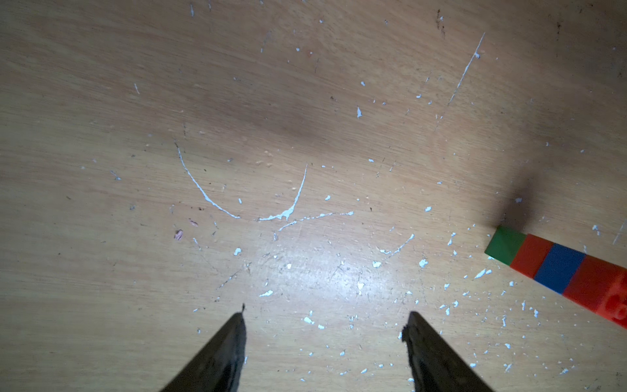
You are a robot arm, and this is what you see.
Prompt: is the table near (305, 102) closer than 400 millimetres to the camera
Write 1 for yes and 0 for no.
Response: 1

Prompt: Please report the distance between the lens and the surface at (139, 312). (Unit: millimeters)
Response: 185 millimetres

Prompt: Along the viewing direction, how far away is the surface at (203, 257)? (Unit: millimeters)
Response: 184 millimetres

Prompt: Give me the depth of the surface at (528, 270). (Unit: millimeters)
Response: 180 millimetres

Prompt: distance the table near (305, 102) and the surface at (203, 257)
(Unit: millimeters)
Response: 147 millimetres

